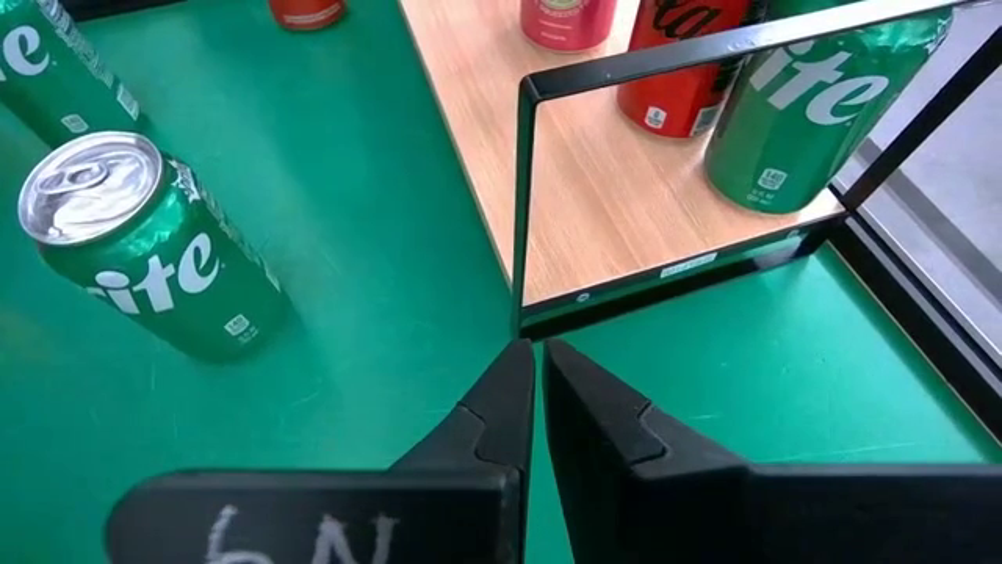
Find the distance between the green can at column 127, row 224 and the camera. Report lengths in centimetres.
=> Depth: 19.1 centimetres.
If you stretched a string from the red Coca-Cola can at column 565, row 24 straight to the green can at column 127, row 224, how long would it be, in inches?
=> I get 10.6 inches.
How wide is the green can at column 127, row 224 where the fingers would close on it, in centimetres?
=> Somewhere near 6.2 centimetres.
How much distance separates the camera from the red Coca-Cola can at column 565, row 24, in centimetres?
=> 32.6 centimetres or so.
